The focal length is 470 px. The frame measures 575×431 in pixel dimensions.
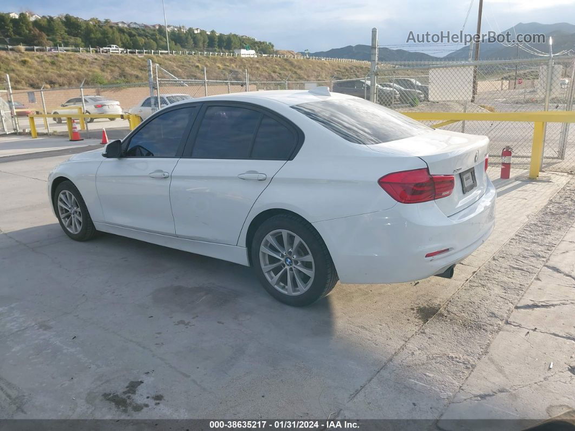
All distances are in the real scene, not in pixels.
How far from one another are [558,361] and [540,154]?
591cm

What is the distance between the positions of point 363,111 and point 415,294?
65.3 inches

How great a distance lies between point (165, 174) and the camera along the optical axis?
439cm

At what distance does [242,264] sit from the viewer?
409 cm

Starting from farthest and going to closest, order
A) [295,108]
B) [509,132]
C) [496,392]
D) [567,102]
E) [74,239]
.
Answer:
1. [509,132]
2. [567,102]
3. [74,239]
4. [295,108]
5. [496,392]

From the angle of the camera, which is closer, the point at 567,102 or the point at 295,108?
the point at 295,108

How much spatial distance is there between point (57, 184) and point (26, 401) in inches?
140

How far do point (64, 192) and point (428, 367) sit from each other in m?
4.57

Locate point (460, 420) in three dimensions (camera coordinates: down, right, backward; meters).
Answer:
(1.09, 0.92, -2.50)

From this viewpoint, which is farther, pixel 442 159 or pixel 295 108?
pixel 295 108

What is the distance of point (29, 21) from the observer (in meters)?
78.9

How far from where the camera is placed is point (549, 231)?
540cm

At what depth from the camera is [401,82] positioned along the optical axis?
1755 centimetres

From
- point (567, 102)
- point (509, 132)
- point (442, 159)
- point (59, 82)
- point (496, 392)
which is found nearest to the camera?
point (496, 392)

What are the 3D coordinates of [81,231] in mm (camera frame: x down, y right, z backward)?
(189, -2401, -5500)

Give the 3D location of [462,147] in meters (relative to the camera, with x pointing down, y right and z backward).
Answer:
(-0.52, 1.33, -3.58)

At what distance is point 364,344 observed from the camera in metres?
3.25

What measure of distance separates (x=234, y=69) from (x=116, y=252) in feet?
228

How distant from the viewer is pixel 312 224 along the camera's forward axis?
11.3 feet

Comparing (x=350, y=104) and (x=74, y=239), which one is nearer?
(x=350, y=104)

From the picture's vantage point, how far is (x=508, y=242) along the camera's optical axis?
509cm

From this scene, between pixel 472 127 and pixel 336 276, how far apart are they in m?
13.6

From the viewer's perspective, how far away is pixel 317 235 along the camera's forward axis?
3.48 m
